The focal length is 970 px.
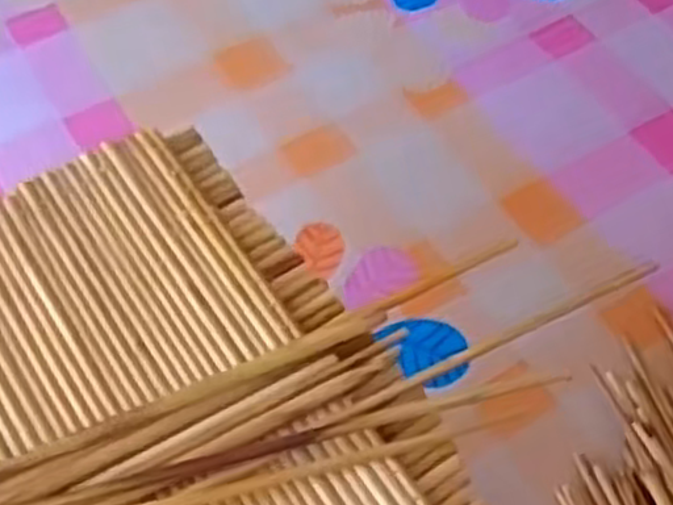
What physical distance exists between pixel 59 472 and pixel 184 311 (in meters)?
0.117

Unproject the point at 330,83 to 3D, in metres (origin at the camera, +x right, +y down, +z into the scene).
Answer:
(-0.003, -0.183, 1.086)

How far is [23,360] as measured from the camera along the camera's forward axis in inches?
24.36

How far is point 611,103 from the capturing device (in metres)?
0.998

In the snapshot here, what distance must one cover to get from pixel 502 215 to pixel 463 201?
0.041 meters

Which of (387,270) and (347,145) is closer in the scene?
(387,270)

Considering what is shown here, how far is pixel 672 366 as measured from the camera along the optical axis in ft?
2.690

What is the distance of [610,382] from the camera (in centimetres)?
81.9

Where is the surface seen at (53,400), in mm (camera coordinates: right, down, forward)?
(-157, 85, 602)

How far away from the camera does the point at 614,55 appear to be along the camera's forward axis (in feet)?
3.481

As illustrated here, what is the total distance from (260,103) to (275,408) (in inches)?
22.52

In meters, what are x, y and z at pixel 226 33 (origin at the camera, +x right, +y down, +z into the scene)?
(-0.116, -0.244, 1.142)

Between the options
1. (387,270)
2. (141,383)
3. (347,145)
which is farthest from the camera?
(347,145)

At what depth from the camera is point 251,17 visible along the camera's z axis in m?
1.147

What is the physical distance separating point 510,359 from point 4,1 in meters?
0.718

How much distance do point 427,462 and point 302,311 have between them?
0.415ft

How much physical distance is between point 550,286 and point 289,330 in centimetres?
37.1

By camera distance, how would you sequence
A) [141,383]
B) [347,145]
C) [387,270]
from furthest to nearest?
[347,145] → [387,270] → [141,383]

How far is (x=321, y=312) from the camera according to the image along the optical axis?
61.7 centimetres

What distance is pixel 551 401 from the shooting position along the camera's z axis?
82.3 centimetres

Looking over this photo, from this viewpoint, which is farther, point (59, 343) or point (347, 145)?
point (347, 145)

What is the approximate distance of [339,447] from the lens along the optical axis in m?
0.559
